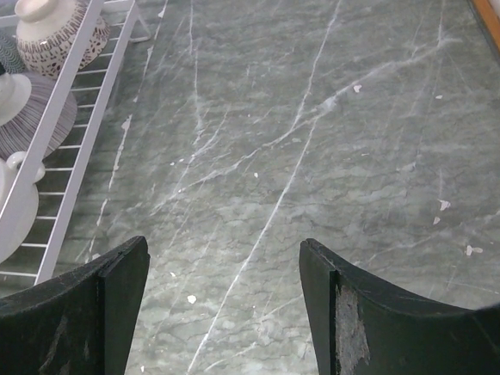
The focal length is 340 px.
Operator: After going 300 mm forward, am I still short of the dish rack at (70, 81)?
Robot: No.
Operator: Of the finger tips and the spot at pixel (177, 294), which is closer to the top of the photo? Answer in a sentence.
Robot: The finger tips are closer to the top edge than the spot at pixel (177, 294).
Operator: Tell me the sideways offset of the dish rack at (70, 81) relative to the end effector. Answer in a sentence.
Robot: For the fingers to line up with the dish rack at (70, 81), the hand should shift 148 mm to the left.
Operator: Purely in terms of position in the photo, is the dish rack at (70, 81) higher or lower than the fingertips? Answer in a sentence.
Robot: In the photo, the dish rack at (70, 81) appears higher than the fingertips.
